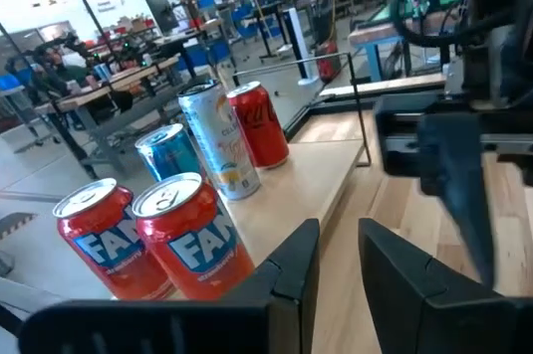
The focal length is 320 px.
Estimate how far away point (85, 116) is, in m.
2.96
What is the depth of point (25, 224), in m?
2.88
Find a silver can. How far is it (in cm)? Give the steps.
Location: (210, 115)
Edges: (197, 84), (244, 197)
Size in pixels = √((244 - 197)² + (197 - 84)²) = 122 px
Real size ≈ 15.7 cm
Depth = focal length · real size / size in pixels = 320 · 15.7 / 122 = 41.2 cm
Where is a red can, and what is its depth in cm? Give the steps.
Location: (250, 100)
Edges: (244, 86), (275, 166)
Size in pixels = √((275 - 244)² + (166 - 86)²) = 86 px
Real size ≈ 12.5 cm
Depth = focal length · real size / size in pixels = 320 · 12.5 / 86 = 46.5 cm
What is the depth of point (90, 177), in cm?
343.7
